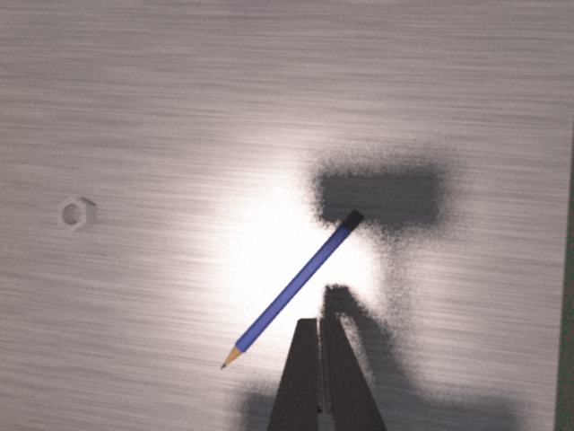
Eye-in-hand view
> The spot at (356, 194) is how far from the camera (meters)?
About 0.221 metres.
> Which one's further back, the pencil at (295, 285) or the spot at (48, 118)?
The spot at (48, 118).
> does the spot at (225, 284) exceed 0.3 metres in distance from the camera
No.
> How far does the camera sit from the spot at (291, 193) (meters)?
About 0.226 metres.
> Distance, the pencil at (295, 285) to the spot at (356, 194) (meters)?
About 0.064 metres.
